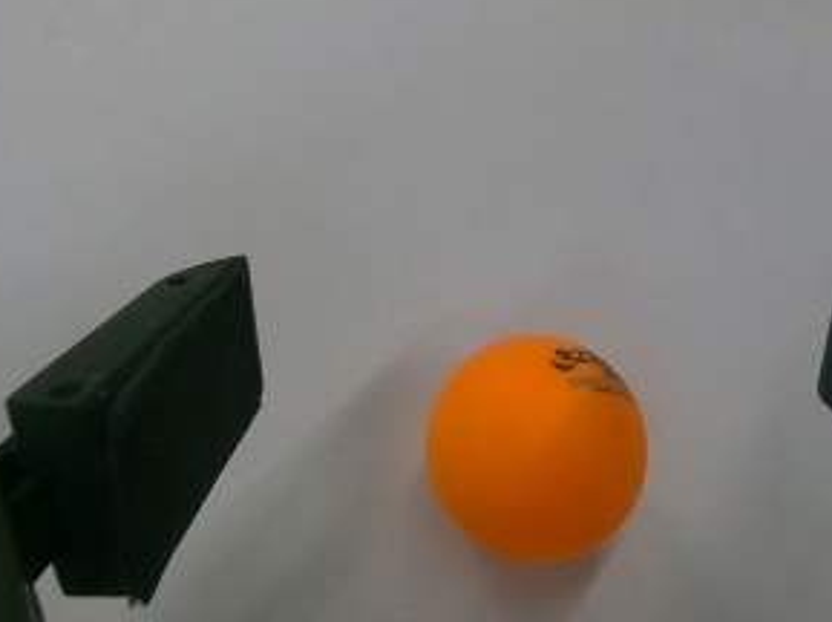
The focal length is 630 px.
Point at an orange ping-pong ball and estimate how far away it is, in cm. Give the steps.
Location: (534, 447)
Endpoints: (536, 335), (536, 562)
Size in pixels = 562 - 335 = 227 px
Real size ≈ 3.9 cm
Depth = focal length · real size / size in pixels = 630 · 3.9 / 227 = 10.8 cm
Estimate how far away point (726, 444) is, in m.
0.144
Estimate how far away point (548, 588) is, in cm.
12.2
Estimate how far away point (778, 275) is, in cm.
17.4
